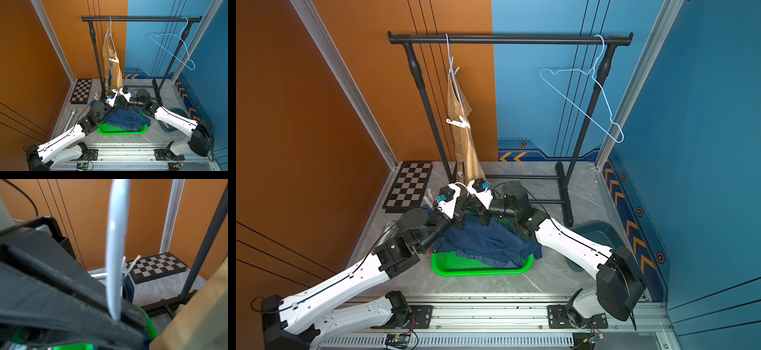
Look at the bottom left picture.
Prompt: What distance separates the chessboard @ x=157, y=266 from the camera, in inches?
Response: About 21.5 inches

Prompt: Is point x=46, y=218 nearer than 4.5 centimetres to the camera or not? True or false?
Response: False

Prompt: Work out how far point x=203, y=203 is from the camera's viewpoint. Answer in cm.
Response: About 43.6 centimetres

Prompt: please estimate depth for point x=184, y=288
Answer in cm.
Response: About 35.4 centimetres

